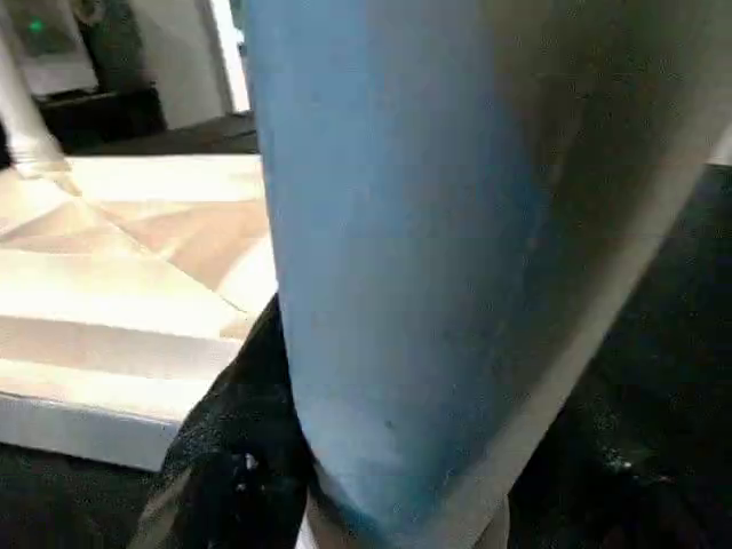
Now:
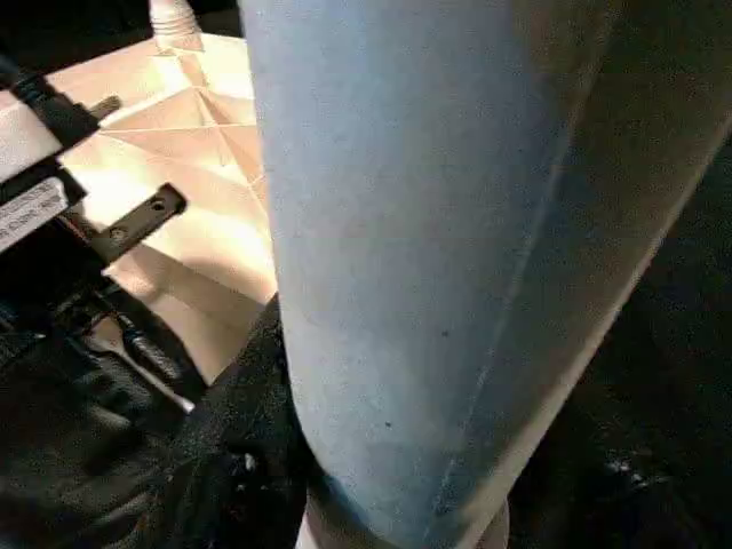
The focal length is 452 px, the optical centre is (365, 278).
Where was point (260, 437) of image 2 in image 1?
on the gripper
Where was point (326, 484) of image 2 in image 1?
on the gripper
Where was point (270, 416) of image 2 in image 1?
on the gripper
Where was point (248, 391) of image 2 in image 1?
on the gripper
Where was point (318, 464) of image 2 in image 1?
on the gripper
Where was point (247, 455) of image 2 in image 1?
on the gripper
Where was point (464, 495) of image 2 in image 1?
on the gripper
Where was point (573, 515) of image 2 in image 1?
on the gripper
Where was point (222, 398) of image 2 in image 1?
on the gripper
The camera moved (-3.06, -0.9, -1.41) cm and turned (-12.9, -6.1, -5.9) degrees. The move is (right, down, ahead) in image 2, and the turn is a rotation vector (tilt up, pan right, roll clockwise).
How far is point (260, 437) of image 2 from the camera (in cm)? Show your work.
In image 1: it moves with the camera, so can't triangulate
Estimated depth ≈ 6.6 cm
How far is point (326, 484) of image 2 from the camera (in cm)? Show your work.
In image 1: it moves with the camera, so can't triangulate
Estimated depth ≈ 7.7 cm
